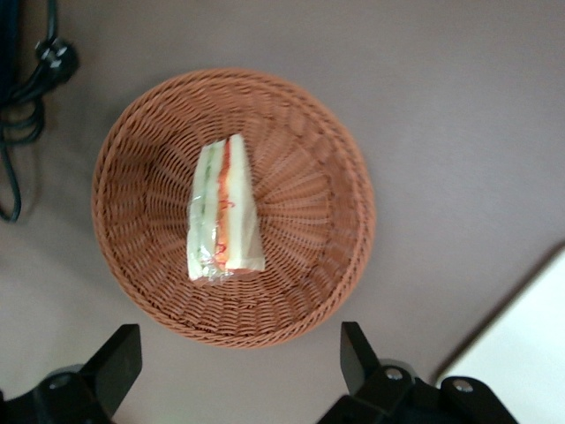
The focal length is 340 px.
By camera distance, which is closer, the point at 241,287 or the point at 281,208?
the point at 281,208

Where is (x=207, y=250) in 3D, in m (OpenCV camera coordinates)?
(-0.065, 0.028, 0.285)

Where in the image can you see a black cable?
(33, 87)

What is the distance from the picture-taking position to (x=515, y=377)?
0.416m

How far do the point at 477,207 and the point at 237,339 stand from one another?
0.304 meters

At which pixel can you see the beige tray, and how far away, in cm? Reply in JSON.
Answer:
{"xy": [521, 353], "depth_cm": 40.8}

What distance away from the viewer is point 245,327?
390 mm

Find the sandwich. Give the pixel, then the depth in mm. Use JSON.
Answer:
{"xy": [222, 212], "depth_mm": 300}

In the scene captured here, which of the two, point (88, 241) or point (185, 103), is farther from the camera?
point (88, 241)

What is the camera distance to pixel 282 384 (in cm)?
45.6

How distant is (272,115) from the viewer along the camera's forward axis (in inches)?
13.91

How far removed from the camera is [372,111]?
362 mm

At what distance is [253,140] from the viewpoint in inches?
14.37

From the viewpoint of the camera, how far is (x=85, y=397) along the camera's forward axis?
0.313 feet

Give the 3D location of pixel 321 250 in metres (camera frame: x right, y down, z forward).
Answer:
(0.042, 0.038, 0.392)

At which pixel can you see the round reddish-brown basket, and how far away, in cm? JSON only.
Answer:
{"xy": [335, 177], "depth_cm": 35.8}

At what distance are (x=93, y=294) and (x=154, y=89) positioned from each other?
0.285 m

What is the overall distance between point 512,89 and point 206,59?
0.318 m

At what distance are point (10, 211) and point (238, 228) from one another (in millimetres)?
330

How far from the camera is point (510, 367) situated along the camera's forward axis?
41.3cm
